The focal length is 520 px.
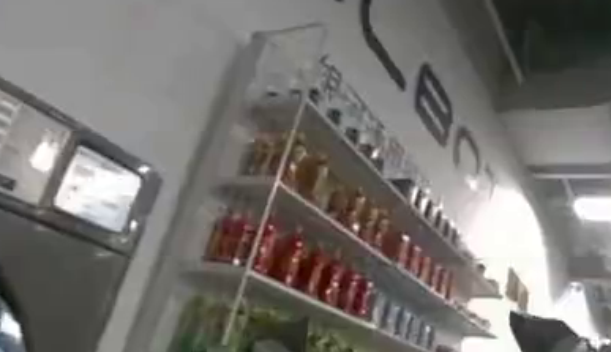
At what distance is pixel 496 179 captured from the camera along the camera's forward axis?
488.7 cm

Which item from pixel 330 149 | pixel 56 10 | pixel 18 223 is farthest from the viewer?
pixel 330 149

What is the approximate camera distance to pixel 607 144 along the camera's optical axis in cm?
467.1

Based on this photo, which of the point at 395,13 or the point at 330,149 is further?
the point at 395,13

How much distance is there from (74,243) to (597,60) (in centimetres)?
474.6

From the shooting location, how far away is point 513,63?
446.9cm

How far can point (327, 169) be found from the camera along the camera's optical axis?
7.097ft

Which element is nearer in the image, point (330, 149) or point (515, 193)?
point (330, 149)

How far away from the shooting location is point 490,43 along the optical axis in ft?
15.140

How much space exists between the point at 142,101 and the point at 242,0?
63.3 cm

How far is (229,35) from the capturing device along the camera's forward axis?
84.01 inches

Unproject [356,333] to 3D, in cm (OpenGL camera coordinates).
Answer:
(24.5, -76.0, -248.0)

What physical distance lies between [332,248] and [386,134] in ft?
3.521

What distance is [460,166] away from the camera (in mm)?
4160

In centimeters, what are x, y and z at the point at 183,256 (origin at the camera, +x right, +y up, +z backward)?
(-42.2, -28.8, -193.3)

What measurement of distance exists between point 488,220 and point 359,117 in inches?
94.78

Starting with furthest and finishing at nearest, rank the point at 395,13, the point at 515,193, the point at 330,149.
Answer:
1. the point at 515,193
2. the point at 395,13
3. the point at 330,149

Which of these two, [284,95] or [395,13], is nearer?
[284,95]

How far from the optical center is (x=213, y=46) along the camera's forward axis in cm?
207.7

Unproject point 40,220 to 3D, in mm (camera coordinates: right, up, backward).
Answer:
(-318, -55, -689)

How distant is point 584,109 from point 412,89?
6.238 ft

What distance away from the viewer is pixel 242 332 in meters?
1.878

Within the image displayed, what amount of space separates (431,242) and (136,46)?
200.0 centimetres
